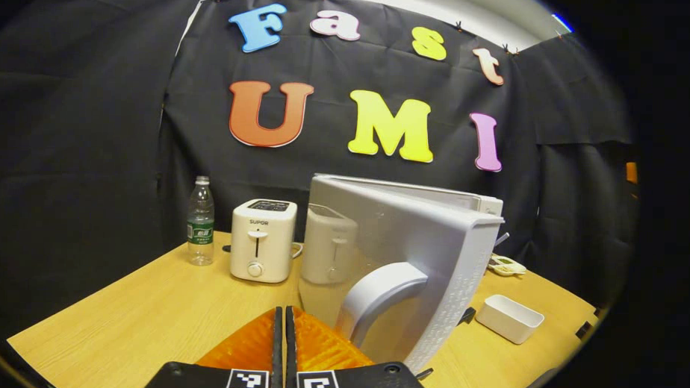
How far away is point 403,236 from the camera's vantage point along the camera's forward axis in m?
0.15

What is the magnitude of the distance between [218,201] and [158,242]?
292mm

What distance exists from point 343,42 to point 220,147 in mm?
703

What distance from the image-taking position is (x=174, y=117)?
636mm

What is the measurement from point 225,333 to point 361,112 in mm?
846

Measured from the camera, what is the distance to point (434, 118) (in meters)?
0.89

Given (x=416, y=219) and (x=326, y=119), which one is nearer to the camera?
(x=416, y=219)

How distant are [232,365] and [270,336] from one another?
32 millimetres

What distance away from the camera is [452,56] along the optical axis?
0.89 m

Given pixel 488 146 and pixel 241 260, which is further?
pixel 488 146

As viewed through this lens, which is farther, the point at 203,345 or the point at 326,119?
the point at 326,119

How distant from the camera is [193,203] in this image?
40.5cm

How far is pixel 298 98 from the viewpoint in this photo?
78.9 cm

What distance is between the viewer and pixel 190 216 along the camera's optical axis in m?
0.41

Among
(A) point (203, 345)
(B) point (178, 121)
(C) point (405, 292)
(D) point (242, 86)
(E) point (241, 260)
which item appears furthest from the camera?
(D) point (242, 86)

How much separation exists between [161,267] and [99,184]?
0.40 m

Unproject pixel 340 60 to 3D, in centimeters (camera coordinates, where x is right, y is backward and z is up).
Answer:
(1.4, -82.0, 60.2)

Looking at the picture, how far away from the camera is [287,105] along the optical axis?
0.78 meters

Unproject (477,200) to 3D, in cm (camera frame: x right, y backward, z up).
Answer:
(26.2, -41.6, -1.0)

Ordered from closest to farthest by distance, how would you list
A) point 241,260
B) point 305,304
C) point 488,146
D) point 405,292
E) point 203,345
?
point 405,292 → point 203,345 → point 305,304 → point 241,260 → point 488,146

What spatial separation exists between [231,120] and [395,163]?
612mm

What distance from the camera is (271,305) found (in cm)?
33.5

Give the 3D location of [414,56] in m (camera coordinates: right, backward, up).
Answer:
(0.353, -0.872, 0.687)
